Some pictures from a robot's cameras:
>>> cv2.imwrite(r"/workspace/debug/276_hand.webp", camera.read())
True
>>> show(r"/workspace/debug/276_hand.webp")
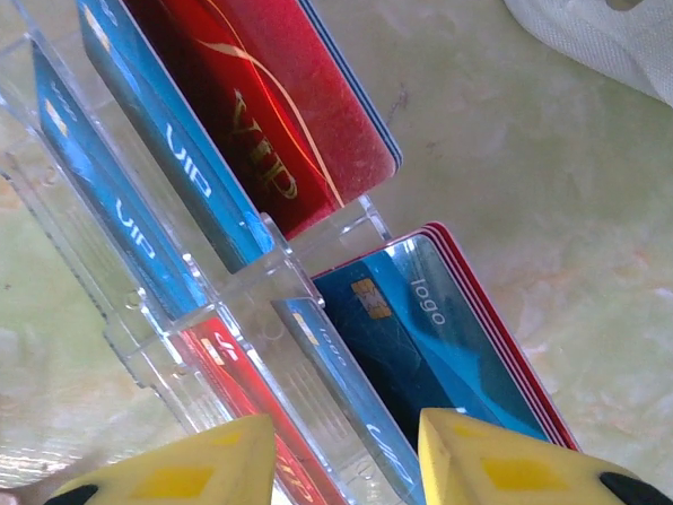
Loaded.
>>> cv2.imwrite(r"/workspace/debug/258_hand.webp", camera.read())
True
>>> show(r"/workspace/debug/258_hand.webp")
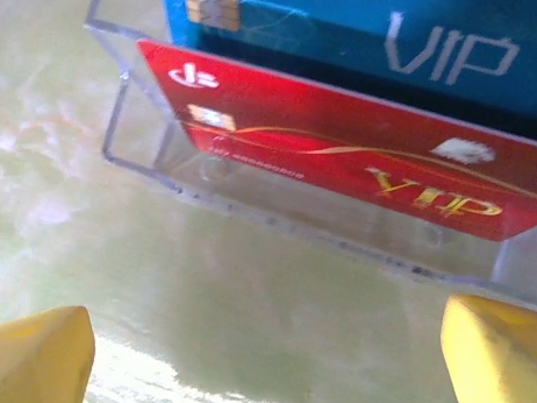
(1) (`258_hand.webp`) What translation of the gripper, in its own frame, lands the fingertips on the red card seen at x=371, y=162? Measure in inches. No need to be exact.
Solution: right: 1 in, up: 1 in, forward: 1 in
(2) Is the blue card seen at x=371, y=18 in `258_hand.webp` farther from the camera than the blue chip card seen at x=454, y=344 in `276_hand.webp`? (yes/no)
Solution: no
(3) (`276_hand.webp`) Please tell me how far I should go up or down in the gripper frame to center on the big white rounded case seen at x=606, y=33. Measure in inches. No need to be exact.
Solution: up: 3 in
